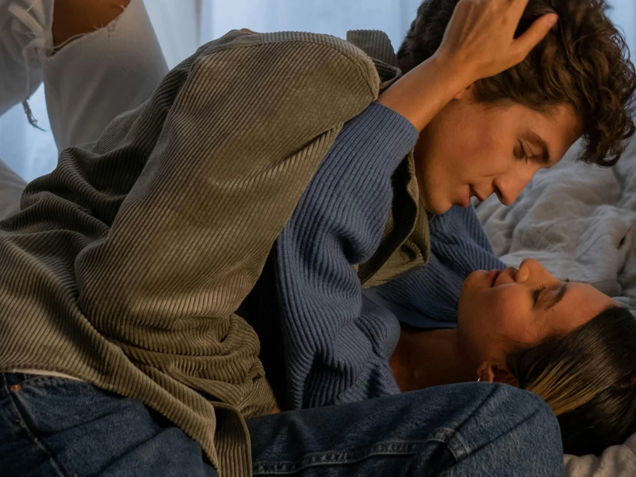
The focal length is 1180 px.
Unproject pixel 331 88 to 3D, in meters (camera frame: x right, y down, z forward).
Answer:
(0.01, -0.13, 1.05)

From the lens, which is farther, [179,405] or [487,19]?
[487,19]

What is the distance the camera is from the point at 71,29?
5.67 ft

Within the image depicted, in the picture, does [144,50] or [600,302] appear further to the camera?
[144,50]

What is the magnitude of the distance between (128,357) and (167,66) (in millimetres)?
1120

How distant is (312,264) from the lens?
1109 millimetres

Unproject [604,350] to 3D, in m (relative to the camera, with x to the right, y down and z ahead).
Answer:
(0.29, 0.12, 1.26)

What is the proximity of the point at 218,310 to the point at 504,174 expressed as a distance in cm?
42

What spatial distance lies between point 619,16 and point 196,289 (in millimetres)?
2219

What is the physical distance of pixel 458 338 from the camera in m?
1.41

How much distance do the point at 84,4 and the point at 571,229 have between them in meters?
0.83

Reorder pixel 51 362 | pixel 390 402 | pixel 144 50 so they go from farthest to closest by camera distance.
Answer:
pixel 144 50 → pixel 390 402 → pixel 51 362

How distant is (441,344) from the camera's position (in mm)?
1459

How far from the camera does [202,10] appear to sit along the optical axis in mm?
2632

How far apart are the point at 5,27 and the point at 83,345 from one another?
92 cm

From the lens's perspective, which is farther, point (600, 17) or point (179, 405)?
point (600, 17)

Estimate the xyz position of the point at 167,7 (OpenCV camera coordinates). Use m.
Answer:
(-0.34, -0.52, 2.61)

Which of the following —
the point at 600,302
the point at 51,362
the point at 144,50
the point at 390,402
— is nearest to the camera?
the point at 51,362

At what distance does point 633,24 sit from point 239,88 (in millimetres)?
2115

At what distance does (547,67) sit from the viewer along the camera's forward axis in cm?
124

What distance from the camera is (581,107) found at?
4.19ft

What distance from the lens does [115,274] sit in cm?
95

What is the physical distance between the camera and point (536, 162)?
4.28 feet
